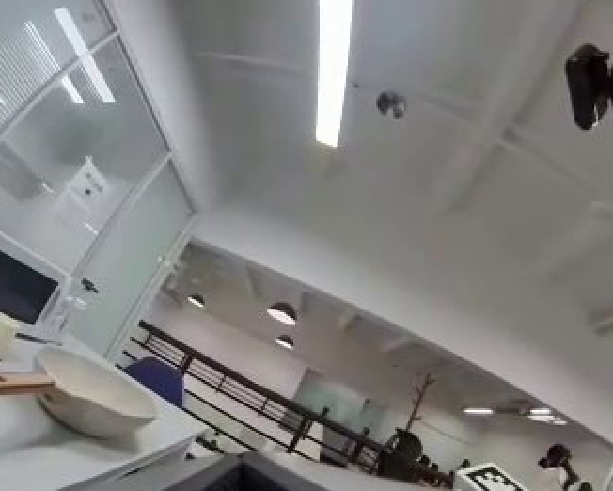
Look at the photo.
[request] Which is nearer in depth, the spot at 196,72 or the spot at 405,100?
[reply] the spot at 405,100
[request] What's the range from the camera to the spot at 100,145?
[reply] roughly 1.61 metres
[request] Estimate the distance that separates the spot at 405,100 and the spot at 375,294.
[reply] roughly 1.79 metres
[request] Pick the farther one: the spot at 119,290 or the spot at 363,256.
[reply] the spot at 363,256
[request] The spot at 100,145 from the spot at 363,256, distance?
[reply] roughly 2.62 metres
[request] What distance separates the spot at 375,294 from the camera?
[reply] roughly 2.93 metres
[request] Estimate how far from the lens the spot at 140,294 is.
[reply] roughly 2.51 metres
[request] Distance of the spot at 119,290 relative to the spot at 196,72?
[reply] roughly 2.10 metres
